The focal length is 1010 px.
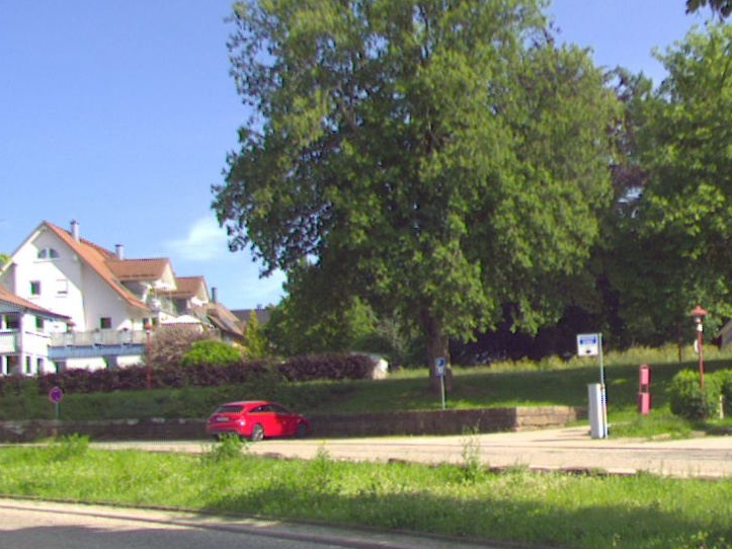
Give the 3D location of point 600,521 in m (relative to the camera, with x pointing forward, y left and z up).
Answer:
(8.88, -2.14, -2.18)

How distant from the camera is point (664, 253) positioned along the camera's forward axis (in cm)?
3695

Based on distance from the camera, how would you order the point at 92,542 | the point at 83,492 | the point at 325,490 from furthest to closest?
the point at 83,492, the point at 325,490, the point at 92,542

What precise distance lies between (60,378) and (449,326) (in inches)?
1250

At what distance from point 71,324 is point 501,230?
55.3m

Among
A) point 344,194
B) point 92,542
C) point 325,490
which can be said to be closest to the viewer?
point 92,542

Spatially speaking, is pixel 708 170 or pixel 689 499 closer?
pixel 689 499

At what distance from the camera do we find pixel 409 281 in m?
42.0

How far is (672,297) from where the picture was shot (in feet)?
122

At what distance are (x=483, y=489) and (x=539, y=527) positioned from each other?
2.82m

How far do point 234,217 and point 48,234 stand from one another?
1717 inches

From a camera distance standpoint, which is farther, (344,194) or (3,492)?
(344,194)

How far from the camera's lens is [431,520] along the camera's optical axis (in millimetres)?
9606

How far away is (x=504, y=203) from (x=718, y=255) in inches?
374

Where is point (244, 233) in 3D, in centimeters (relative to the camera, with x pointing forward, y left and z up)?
(4110, 455, 149)

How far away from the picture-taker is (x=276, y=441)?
37.9 m

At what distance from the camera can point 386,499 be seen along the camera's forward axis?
11305mm

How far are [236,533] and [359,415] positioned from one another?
3007 centimetres

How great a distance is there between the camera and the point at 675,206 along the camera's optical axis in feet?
140

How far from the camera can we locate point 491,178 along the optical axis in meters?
36.6

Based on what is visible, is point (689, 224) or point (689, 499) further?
point (689, 224)

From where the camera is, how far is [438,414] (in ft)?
126

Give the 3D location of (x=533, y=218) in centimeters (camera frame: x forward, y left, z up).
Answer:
(3584, -599, 198)
